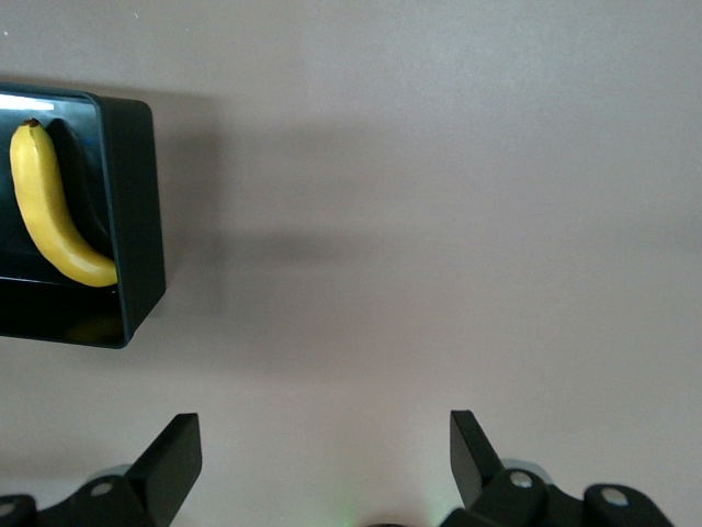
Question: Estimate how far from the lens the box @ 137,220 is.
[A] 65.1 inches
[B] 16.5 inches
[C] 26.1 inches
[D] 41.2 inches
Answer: [B]

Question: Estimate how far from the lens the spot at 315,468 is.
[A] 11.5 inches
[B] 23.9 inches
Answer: [B]

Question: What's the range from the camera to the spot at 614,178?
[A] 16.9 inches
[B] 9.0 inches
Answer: [A]

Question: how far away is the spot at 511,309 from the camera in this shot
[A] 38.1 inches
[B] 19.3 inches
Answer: [B]

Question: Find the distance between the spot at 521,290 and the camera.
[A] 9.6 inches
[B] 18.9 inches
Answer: [B]

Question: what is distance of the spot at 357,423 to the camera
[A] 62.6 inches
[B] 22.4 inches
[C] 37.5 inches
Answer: [B]

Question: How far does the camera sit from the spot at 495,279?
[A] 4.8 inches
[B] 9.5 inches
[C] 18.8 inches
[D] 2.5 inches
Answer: [C]

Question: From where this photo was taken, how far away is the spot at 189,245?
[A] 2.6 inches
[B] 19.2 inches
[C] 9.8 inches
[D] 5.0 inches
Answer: [B]

